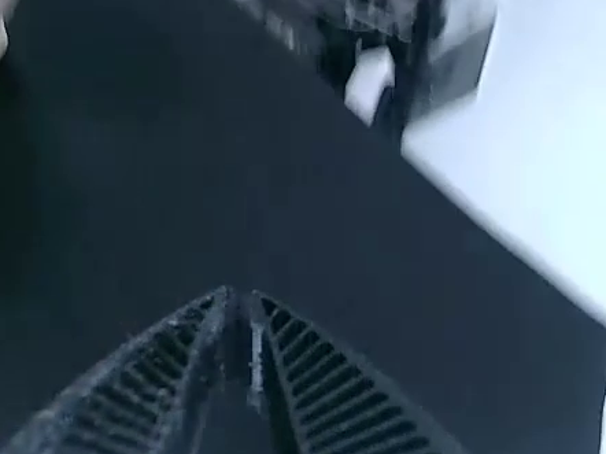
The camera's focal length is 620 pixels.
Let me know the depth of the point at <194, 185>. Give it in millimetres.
Depth: 413 mm.
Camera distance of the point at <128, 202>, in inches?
About 15.2 in.
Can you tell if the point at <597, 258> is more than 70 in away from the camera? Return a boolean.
False
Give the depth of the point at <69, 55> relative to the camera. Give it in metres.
Looks like 0.390 m.
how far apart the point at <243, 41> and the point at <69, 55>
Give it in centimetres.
Close to 13.3 cm.
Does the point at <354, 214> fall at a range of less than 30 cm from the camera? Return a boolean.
False
